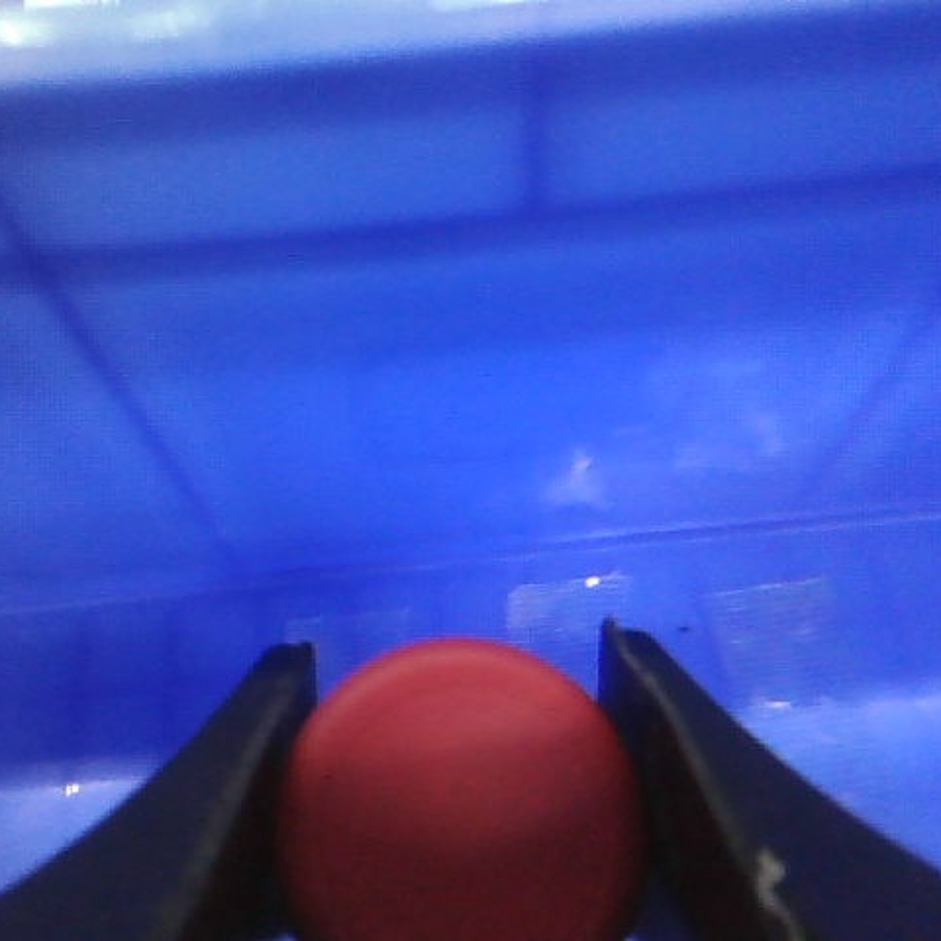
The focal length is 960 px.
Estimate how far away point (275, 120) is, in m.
0.114
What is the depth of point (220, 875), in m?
0.074
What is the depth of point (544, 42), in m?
0.110
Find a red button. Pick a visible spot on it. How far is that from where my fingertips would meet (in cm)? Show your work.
Where the fingertips would meet: pixel (457, 711), depth ≈ 11.7 cm
Red button: pixel (459, 804), depth ≈ 9.6 cm
Forward = object depth - fingertip depth = 9.6 - 11.7 = -2.1 cm
Right of the fingertips ≈ 0.0 cm
Down from the fingertips ≈ 0.3 cm
Total distance = sqrt(forward^2 + right^2 + down^2) = sqrt((-2.1)^2 + 0.0^2 + 0.3^2) = 2.1 cm
